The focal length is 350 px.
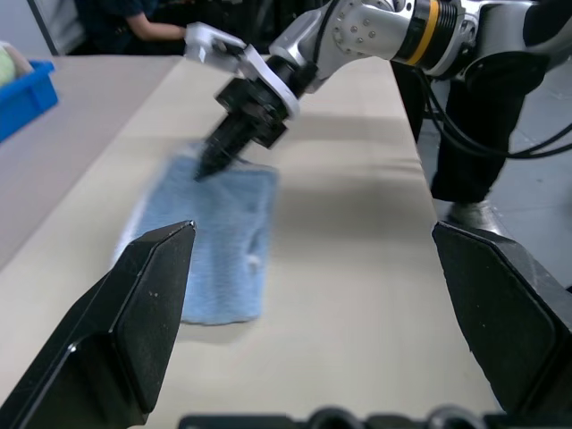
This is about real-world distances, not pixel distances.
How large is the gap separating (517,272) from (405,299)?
20.6 cm

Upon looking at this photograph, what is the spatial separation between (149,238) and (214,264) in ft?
0.70

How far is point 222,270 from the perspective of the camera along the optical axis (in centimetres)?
28.5

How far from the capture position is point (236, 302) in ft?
0.86

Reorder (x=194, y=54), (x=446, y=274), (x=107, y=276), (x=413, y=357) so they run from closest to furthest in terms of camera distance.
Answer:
(x=107, y=276), (x=446, y=274), (x=413, y=357), (x=194, y=54)

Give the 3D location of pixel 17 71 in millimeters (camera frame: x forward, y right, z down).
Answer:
(480, -367, -200)

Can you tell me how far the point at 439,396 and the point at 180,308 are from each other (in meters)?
0.19

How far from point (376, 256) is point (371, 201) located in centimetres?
7.0

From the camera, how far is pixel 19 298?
0.28 metres

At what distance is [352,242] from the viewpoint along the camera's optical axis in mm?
306

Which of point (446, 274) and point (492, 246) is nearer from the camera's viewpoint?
point (492, 246)

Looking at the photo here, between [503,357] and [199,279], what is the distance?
237mm

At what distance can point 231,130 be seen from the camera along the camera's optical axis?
332 mm

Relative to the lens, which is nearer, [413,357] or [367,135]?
[413,357]

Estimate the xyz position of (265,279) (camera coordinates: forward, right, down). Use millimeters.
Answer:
(280, -15, 50)

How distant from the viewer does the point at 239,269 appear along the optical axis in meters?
0.29

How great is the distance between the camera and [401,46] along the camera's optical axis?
312 mm

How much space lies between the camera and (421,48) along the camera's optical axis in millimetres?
312

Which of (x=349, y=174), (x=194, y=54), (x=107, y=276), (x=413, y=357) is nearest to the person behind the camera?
(x=107, y=276)

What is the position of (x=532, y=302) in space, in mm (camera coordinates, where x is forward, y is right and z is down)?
(62, 44, 15)

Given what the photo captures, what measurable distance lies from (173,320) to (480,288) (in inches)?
2.82

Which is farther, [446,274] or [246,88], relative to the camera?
[246,88]

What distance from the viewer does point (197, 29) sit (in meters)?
0.29
